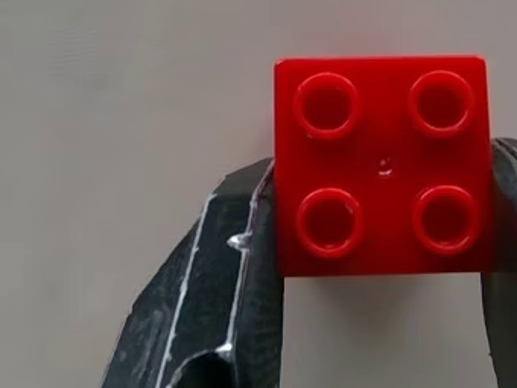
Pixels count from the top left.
How wide should I open the fingers to get around the red cube at (385, 184)? Give it in m. Answer: 0.03 metres.
So how far away from us is the red cube at (385, 184) in this picture? Give it in m. Answer: 0.08 metres.
